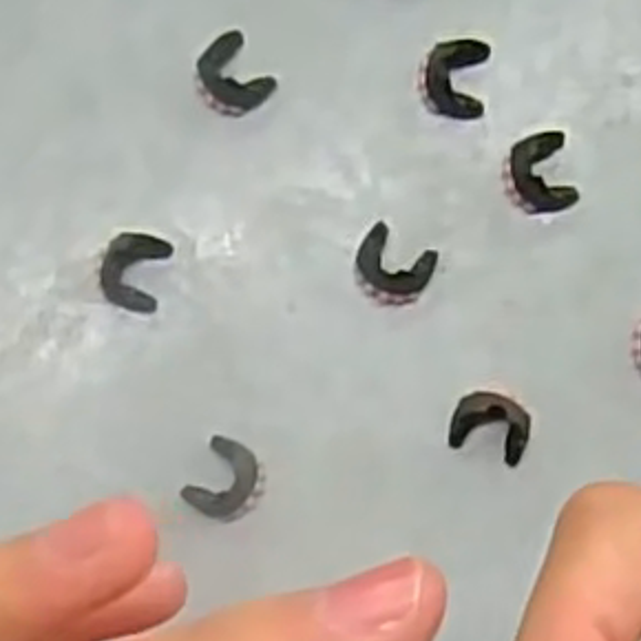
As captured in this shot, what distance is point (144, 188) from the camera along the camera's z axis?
29.5 centimetres

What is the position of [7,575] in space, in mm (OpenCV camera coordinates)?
(-35, 29, 154)

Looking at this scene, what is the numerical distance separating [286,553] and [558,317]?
2.91 inches

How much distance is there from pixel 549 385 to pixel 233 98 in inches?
3.47

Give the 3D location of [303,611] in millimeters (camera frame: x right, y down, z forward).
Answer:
(-2, 29, 137)

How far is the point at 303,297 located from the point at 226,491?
0.043m

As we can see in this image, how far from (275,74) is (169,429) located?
3.05 inches

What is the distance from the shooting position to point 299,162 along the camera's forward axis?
0.294m

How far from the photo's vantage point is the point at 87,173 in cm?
29.6

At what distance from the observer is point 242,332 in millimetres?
290

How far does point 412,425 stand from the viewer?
0.285 m

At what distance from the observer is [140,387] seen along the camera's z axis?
0.948 ft

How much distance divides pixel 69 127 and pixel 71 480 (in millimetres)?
74

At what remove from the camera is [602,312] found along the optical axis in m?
0.288

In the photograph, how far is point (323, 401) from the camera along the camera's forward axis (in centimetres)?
28.7

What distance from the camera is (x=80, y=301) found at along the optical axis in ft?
0.959

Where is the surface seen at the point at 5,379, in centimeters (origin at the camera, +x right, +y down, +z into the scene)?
(-6.6, 1.2, 29.1)
